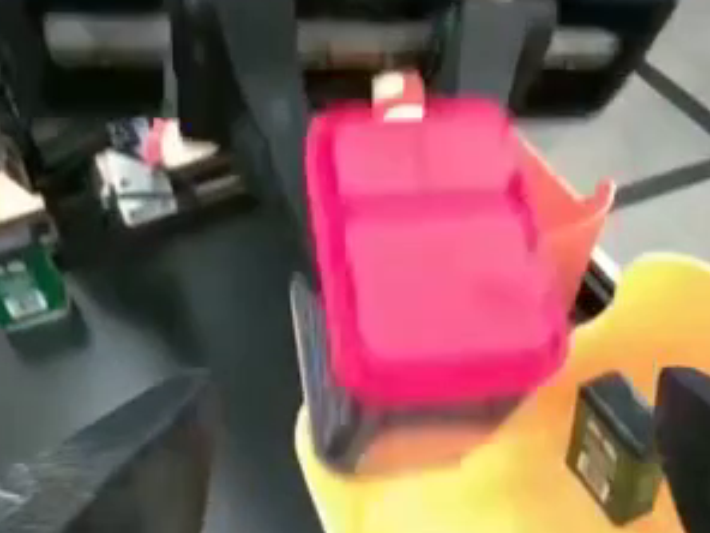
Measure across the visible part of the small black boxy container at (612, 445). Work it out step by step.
Real span ≈ 9.3 cm
Opposite edges: (598, 378), (624, 523)
Apparent span = √((624 − 598)² + (523 − 378)²) = 147 px
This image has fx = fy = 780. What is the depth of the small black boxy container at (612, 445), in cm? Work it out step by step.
Depth = focal length × real span / apparent span = 780 × 9.3 / 147 = 49.3 cm
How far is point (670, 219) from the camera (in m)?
1.909
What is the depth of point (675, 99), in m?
2.299
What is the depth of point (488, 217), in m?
0.163
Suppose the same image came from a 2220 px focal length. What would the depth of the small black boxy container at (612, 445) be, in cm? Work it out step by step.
Depth = focal length × real span / apparent span = 2220 × 9.3 / 147 = 140.4 cm
